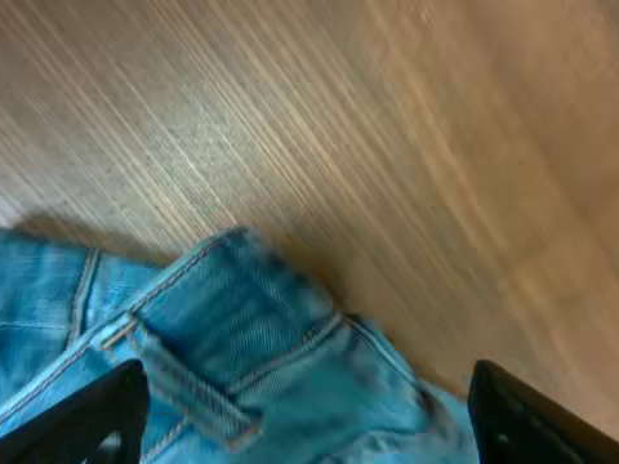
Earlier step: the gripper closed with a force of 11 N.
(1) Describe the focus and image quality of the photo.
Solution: The image is soft and somewhat blurry, especially toward the right side.
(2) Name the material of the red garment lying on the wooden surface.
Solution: It's blue, and looks like denim.
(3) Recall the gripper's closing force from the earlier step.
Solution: 11 N
(4) How much distance separates the camera from the spot at (x=410, y=382) in inches? No need to be exact.
Solution: 7 inches.
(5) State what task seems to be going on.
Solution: Probably picking up or handling a denim garment.
